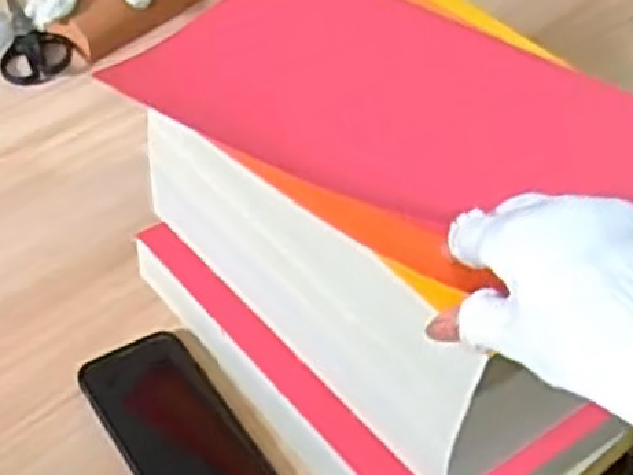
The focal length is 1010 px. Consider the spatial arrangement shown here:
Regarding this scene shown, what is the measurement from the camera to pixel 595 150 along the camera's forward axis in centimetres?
64.1

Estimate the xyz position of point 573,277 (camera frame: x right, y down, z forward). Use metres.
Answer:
(0.103, 0.018, 0.433)

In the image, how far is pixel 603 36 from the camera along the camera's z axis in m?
1.011

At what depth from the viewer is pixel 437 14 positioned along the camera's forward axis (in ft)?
2.293

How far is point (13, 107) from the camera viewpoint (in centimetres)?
85.8

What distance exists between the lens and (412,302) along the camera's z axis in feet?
1.729

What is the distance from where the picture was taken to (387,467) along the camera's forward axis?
588mm

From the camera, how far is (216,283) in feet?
2.225

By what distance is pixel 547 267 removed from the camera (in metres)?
0.444

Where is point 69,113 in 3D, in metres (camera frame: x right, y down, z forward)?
(-0.213, -0.106, 0.855)

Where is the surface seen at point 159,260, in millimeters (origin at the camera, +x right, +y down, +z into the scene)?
(-110, 16, 697)

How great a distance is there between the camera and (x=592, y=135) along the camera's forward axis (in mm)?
645
